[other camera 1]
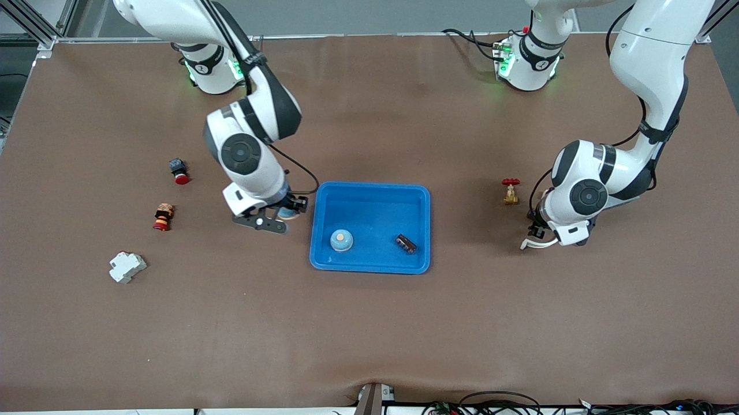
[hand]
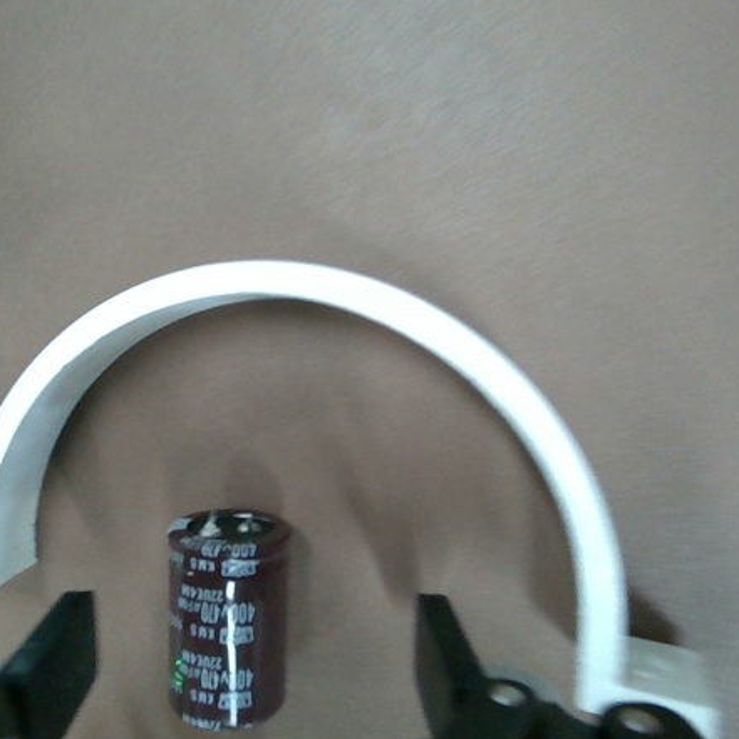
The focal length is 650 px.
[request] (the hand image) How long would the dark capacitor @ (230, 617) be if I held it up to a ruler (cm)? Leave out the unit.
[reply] 5.1
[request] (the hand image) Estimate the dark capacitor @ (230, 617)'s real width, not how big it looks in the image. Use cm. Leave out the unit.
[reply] 2.7
